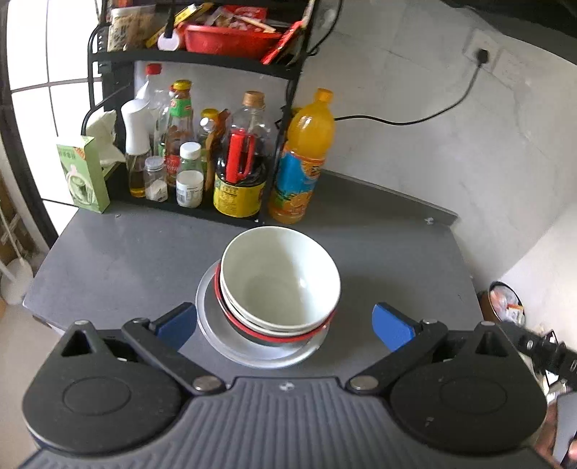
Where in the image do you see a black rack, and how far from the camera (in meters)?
(289, 108), 0.390 meters

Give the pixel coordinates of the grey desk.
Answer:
(119, 260)

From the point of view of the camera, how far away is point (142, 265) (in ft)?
1.392

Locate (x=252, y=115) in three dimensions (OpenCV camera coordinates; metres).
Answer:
(-0.054, -0.204, 0.405)

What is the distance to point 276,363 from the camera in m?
0.334

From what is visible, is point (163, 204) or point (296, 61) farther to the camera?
point (163, 204)

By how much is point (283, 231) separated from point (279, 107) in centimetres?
32.0

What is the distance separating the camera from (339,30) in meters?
0.411

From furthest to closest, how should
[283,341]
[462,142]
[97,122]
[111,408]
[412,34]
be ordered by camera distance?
[462,142], [97,122], [412,34], [283,341], [111,408]

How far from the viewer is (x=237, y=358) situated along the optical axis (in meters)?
0.330

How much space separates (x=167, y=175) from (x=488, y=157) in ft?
2.720

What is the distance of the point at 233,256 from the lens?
13.32 inches

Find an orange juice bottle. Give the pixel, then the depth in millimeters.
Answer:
(301, 162), 456 millimeters

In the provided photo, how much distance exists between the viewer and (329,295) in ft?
1.109

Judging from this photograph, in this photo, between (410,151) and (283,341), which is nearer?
(283,341)

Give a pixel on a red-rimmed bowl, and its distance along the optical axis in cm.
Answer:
[281,340], 29.3 cm

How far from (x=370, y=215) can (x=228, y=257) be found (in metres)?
0.459

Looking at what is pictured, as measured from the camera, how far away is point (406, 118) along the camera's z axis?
540 mm

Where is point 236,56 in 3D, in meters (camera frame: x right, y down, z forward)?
(-0.076, -0.285, 0.340)

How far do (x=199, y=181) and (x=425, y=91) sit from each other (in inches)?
21.14

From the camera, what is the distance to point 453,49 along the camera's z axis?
38.7 centimetres

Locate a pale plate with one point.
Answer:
(213, 325)
